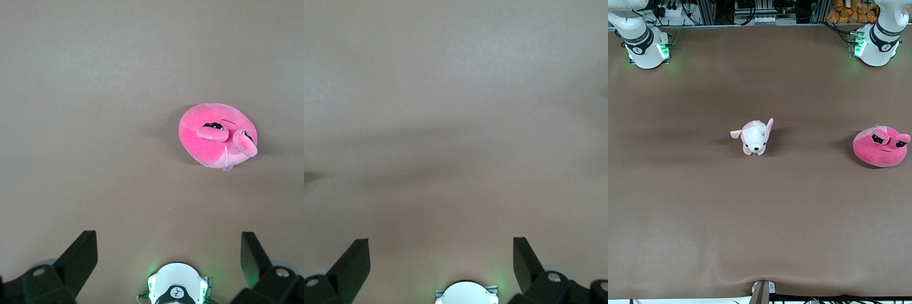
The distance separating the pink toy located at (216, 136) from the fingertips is three hundred twenty-seven millimetres.
